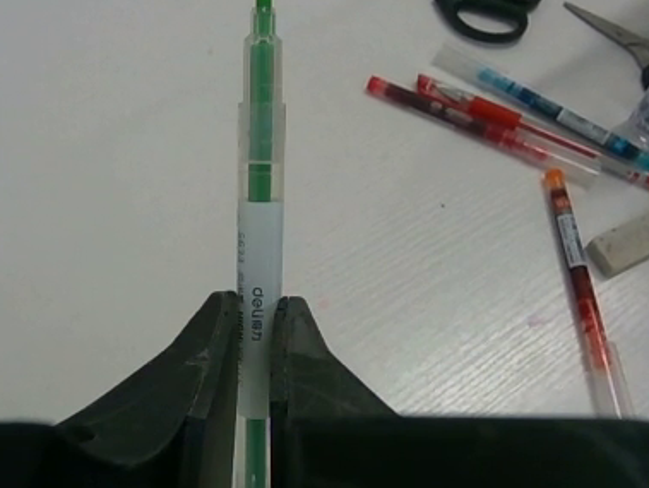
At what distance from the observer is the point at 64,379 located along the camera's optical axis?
1.111 ft

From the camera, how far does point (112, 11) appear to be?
43.7 centimetres

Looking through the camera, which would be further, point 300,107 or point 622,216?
point 300,107

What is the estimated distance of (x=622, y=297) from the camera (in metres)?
0.35

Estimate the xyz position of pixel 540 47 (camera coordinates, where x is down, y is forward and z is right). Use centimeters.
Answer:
(-12.1, 41.9, 13.2)

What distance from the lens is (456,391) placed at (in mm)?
335

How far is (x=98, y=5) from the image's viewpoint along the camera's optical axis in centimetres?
43.9

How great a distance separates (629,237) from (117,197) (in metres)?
0.28

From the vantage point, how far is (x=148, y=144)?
1.294 ft

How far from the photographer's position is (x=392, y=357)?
0.34 meters

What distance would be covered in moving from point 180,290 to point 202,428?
11.11 inches

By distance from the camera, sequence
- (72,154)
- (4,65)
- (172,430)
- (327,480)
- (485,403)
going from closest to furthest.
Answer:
(327,480) → (172,430) → (485,403) → (72,154) → (4,65)

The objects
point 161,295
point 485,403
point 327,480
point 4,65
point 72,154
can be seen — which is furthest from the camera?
point 4,65

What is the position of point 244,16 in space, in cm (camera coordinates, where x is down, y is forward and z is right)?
(-14.9, 43.3, -5.3)

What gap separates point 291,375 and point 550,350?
0.903ft

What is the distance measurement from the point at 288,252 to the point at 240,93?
0.11m

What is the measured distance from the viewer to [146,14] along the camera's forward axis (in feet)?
1.43

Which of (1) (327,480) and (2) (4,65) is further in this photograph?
(2) (4,65)

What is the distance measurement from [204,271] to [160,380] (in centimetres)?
27.1

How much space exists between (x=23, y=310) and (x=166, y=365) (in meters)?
0.29

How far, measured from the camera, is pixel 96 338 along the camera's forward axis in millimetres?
347

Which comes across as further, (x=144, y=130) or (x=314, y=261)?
(x=144, y=130)

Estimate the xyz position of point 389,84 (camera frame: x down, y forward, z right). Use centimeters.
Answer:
(-9.5, 40.1, 3.8)
